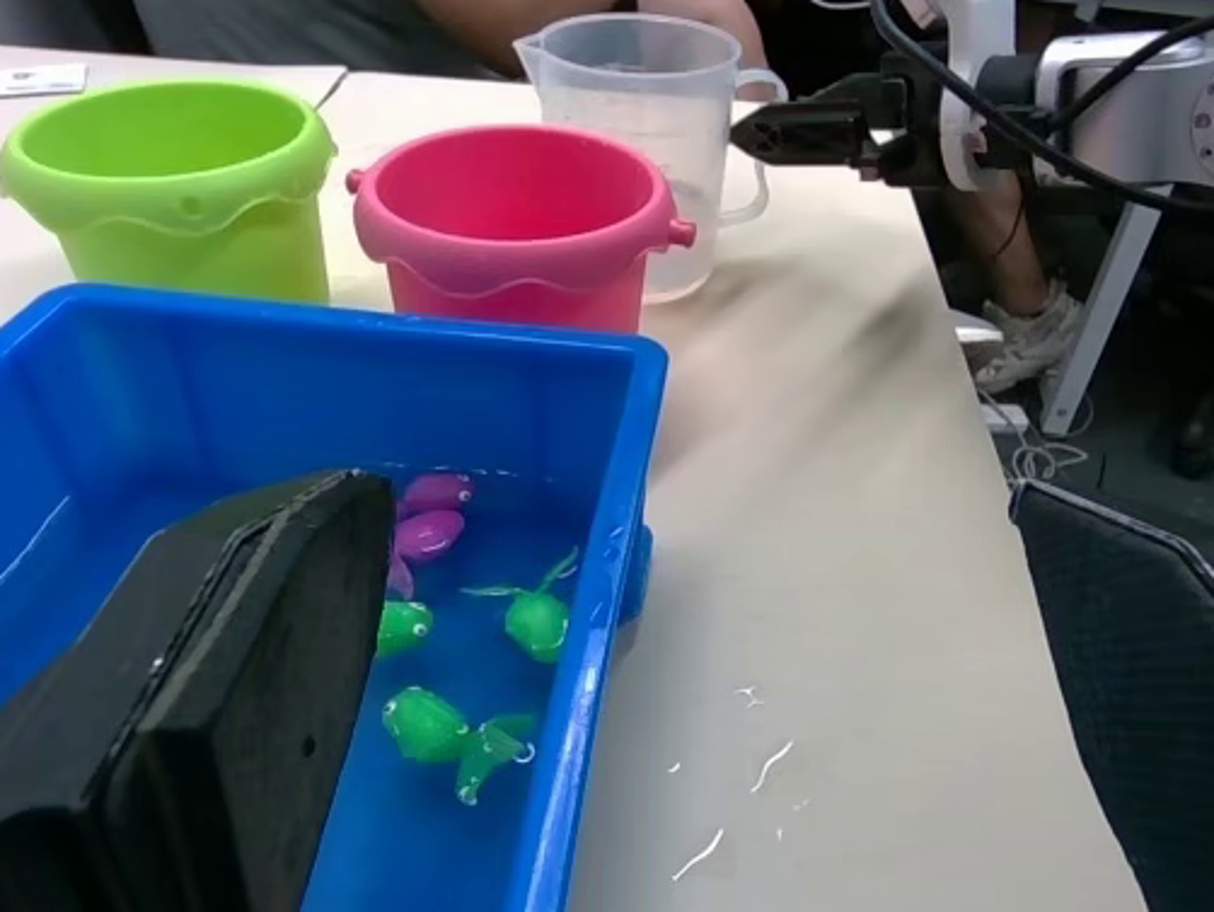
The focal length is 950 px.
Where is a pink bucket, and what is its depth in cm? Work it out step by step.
Location: (463, 247)
Edge pixels: (356, 210), (691, 237)
Size in the image = sqrt((691 - 356)^2 + (237 - 210)^2) = 336 px
Actual size: about 11.5 cm
Depth = focal length * actual size / size in the image = 950 * 11.5 / 336 = 32.5 cm
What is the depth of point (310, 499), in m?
0.08
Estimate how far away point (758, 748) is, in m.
0.27
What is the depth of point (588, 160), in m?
0.39
